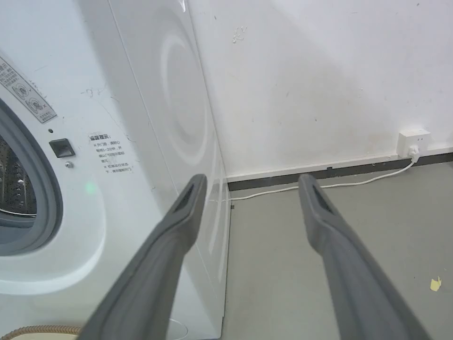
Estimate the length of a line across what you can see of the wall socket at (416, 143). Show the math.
Real span ≈ 10.5 cm
Opposite edges: (398, 143), (429, 143)
Span in the image = 429 - 398 = 31 px
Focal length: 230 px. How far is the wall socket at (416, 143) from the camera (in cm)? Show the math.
Distance from the camera = focal length × real span / span in the image = 230 × 10.5 / 31 = 77.9 cm
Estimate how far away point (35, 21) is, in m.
0.186
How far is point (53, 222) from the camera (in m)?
0.328
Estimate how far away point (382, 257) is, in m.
0.599
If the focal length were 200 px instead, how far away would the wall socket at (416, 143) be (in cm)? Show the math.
Distance from the camera = focal length × real span / span in the image = 200 × 10.5 / 31 = 67.7 cm
